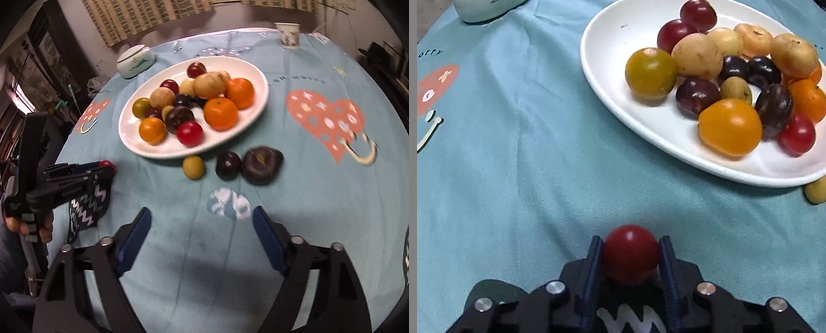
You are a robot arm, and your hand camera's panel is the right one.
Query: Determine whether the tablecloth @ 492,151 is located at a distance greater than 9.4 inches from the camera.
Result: Nope
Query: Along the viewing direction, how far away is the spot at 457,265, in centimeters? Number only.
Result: 12.3
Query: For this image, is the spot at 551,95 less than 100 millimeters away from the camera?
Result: Nope
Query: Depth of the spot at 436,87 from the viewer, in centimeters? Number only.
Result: 20.2
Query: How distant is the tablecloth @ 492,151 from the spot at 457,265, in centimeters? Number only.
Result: 8.6
